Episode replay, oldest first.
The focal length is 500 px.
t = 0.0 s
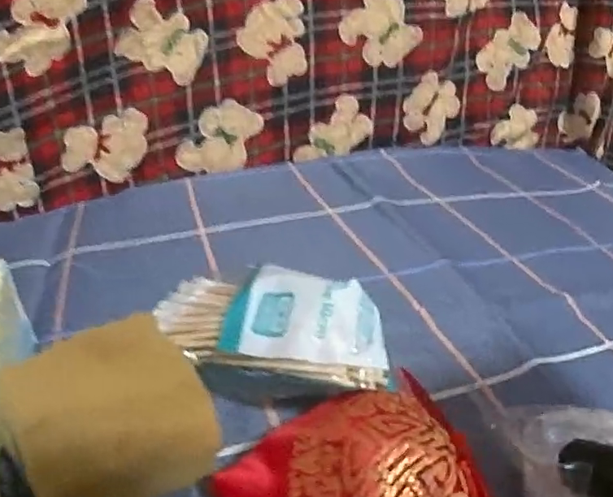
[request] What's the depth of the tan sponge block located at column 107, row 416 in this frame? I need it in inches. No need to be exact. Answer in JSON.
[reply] {"answer_in": 5}
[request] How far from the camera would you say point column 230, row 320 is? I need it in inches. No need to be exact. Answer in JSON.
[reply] {"answer_in": 7}
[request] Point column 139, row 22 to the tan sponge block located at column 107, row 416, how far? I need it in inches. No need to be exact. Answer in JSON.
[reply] {"answer_in": 13}
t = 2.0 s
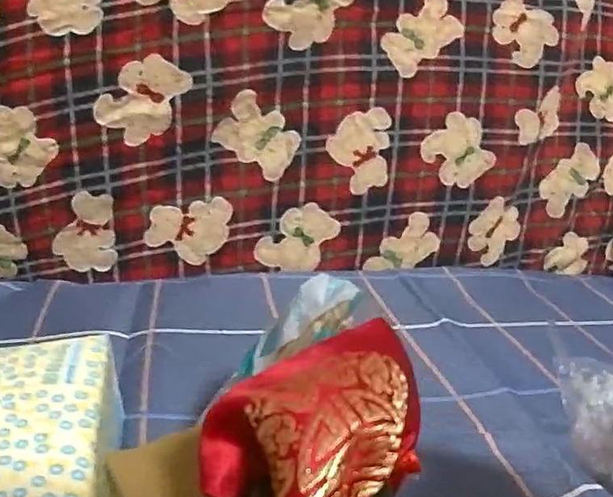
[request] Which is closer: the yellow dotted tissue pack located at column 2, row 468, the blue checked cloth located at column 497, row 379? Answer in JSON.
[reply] {"answer": "yellow dotted tissue pack"}
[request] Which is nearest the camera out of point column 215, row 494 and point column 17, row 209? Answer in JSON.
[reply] {"answer": "point column 215, row 494"}
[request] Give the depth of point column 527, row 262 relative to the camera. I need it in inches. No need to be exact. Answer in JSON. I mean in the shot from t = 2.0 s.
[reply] {"answer_in": 20}
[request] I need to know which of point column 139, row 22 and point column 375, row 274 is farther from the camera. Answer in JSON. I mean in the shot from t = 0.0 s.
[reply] {"answer": "point column 139, row 22"}
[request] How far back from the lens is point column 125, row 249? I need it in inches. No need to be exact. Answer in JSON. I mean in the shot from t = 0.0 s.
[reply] {"answer_in": 12}
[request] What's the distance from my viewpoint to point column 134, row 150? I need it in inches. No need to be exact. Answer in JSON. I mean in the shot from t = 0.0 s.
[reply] {"answer_in": 16}
